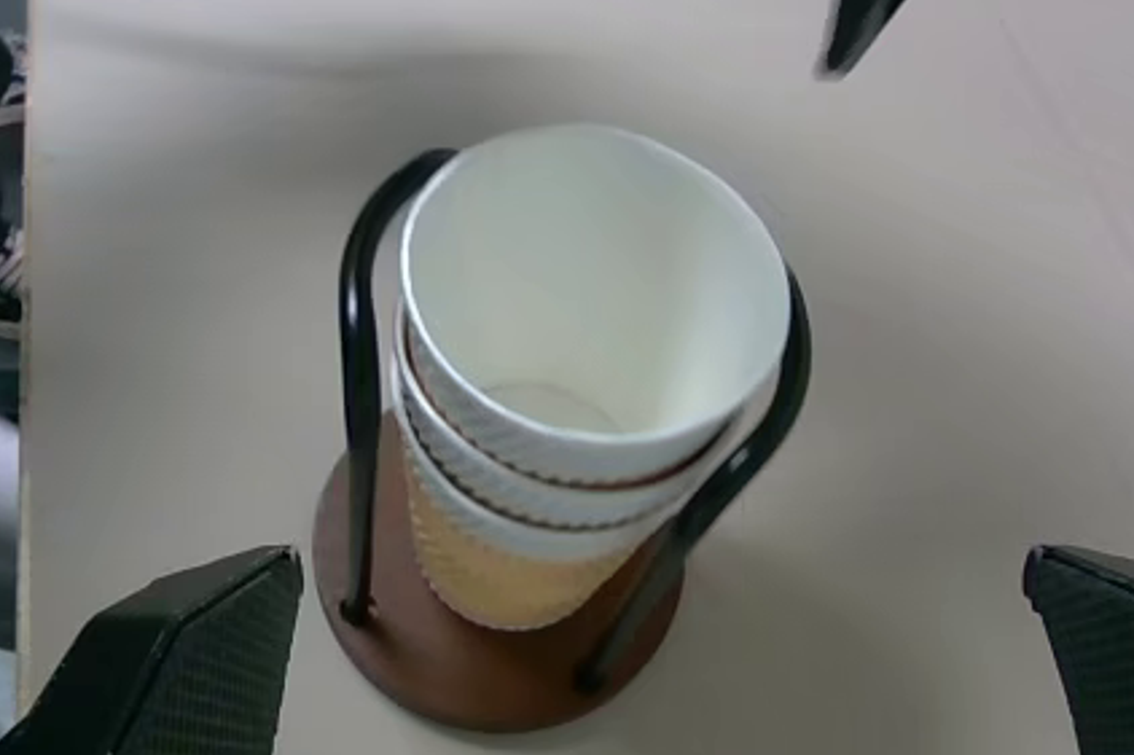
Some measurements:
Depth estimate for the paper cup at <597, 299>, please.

Approximately 22.3 centimetres.

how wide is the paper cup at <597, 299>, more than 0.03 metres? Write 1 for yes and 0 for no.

1

